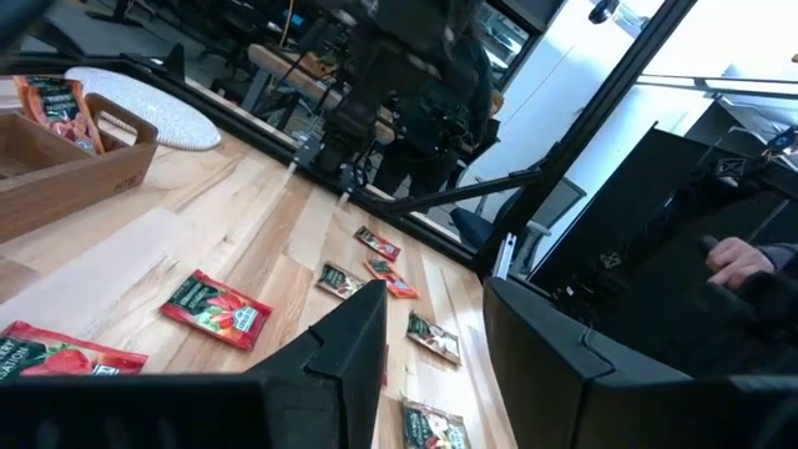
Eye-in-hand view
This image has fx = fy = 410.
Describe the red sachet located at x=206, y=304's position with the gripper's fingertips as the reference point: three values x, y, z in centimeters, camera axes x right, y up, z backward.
(-17.0, -4.3, -22.0)
